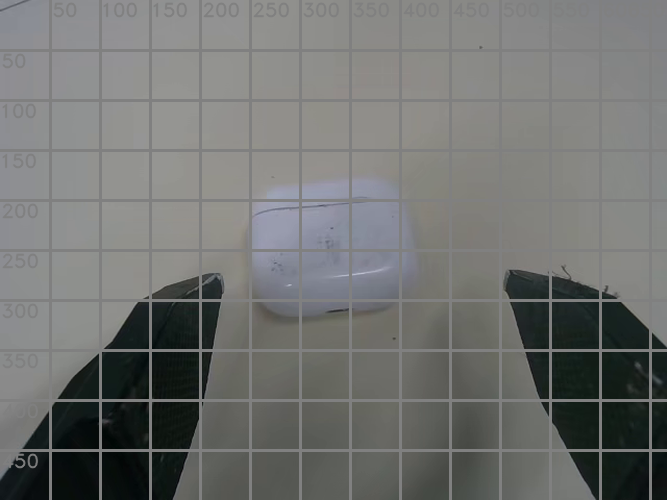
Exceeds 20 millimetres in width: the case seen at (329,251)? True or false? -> true
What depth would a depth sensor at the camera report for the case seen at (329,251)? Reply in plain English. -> Close to 106 millimetres.
